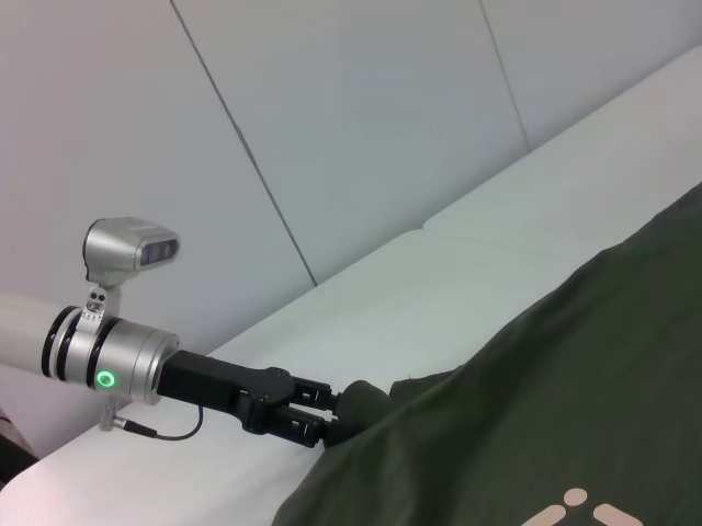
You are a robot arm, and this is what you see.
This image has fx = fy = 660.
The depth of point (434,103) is 89 cm.
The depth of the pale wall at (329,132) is 84 cm.
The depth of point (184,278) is 81 cm.
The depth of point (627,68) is 101 cm.
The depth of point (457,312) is 64 cm.
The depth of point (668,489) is 36 cm.
